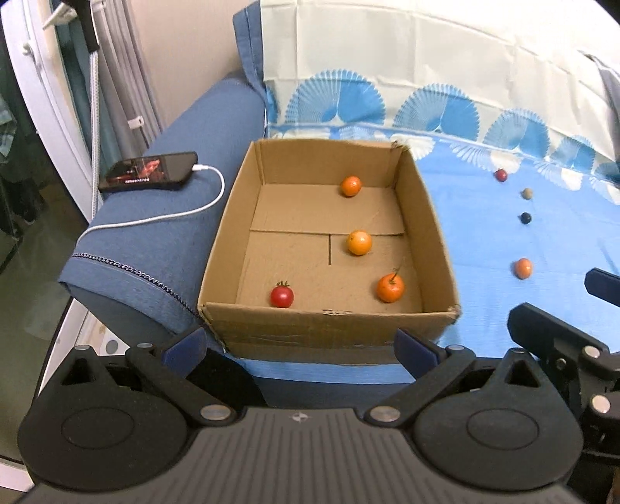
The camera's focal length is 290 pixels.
the red fruit at pixel <500, 175> vs the stemmed orange fruit at pixel <390, 288> closest: the stemmed orange fruit
measured distance the red fruit at pixel <500, 175> to the cardboard box at pixel <329, 329>: 62.5 centimeters
distant one of the orange-yellow fruit at pixel <359, 242>, the blue patterned cloth at pixel <484, 232>: the blue patterned cloth
front-most of the phone at pixel <149, 172>, the cardboard box at pixel <329, 329>: the cardboard box
the spot at pixel <417, 170> camera range: 41.4 centimeters
more distant: the red cherry tomato at pixel <281, 296> or the spot at pixel <486, 206>: the spot at pixel <486, 206>
the spot at pixel <143, 247> depth (from camera): 30.3 centimeters
